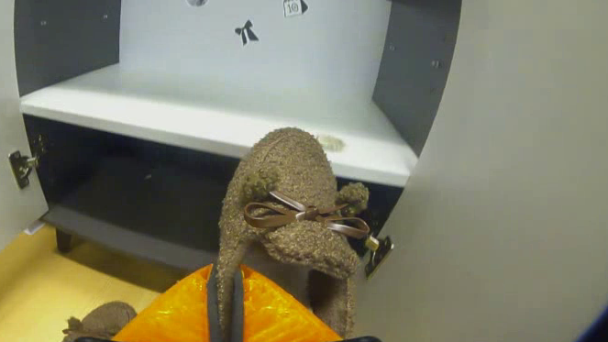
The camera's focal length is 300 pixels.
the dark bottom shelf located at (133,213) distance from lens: 36.6 centimeters
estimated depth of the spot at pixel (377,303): 25.9 centimeters
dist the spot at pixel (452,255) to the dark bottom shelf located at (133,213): 39.4 centimeters
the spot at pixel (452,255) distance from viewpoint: 18.0 centimeters
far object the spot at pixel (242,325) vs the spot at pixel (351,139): the spot at pixel (351,139)
